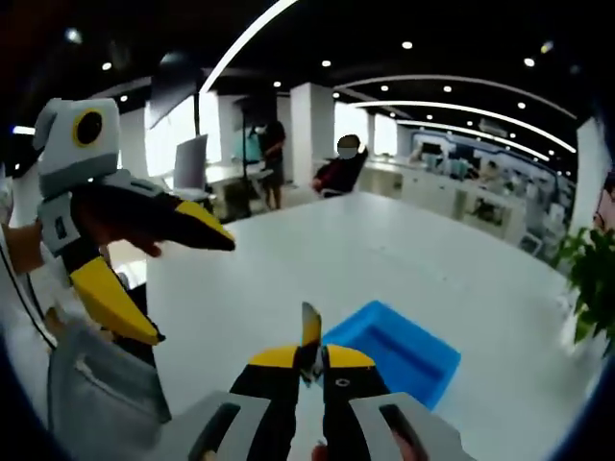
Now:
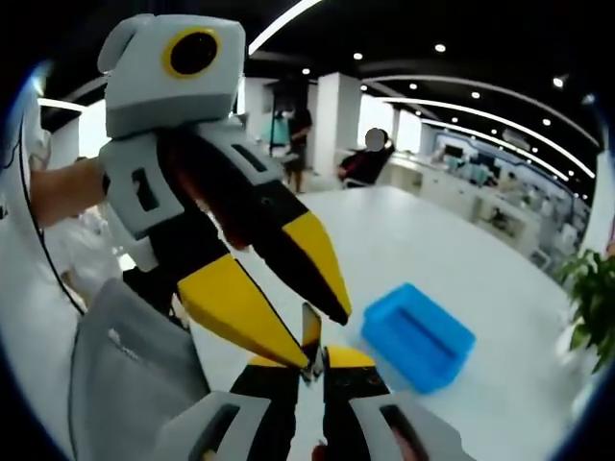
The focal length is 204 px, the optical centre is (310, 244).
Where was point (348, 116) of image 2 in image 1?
[322, 125]
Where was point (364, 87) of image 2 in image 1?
[336, 95]
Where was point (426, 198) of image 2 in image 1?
[405, 199]
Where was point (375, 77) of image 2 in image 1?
[346, 83]
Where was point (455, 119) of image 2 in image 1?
[429, 116]
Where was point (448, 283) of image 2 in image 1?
[430, 291]
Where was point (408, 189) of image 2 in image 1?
[387, 192]
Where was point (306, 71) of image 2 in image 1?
[277, 84]
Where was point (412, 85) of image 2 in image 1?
[384, 87]
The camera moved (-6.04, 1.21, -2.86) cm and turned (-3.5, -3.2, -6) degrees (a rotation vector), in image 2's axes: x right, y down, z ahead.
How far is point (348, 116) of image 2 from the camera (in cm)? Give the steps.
Same point in image 1: (322, 125)
Lens distortion: too large to triangulate
Depth ≈ 325.5 cm
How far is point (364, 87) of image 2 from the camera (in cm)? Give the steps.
Same point in image 1: (336, 95)
Lens distortion: too large to triangulate
Depth ≈ 341.9 cm
